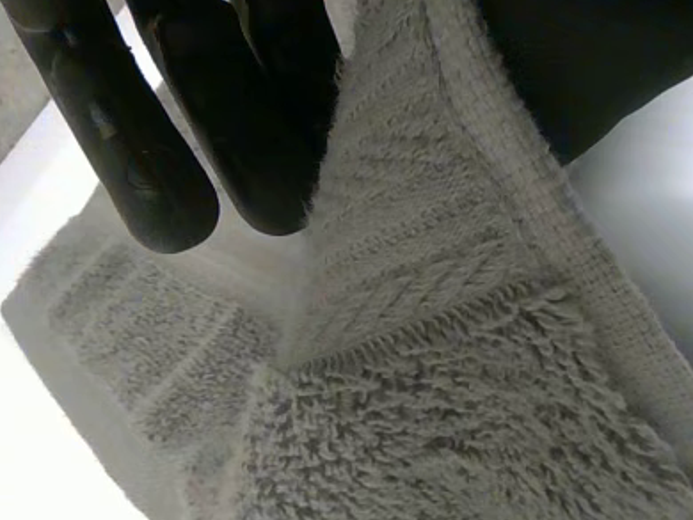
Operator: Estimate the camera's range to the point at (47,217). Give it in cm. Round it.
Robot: 44
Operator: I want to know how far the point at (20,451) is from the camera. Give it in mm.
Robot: 300
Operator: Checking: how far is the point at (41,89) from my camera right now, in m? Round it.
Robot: 0.65
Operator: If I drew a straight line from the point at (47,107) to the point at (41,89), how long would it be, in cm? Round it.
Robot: 2
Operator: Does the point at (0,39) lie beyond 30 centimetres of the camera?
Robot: Yes
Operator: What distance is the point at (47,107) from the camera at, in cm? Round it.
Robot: 65
